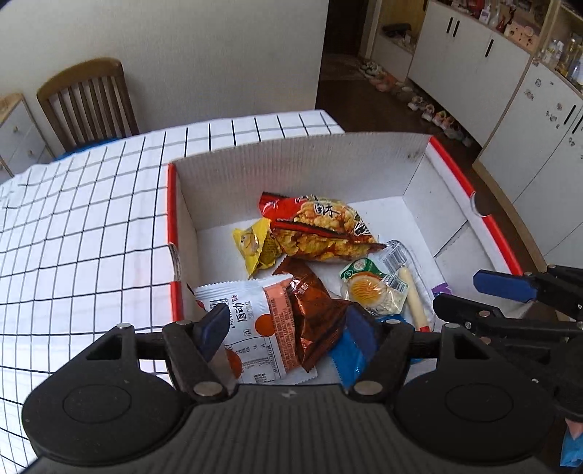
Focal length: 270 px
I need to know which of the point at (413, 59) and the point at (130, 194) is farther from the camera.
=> The point at (413, 59)
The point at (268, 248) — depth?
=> Roughly 265 millimetres
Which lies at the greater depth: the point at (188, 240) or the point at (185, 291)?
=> The point at (188, 240)
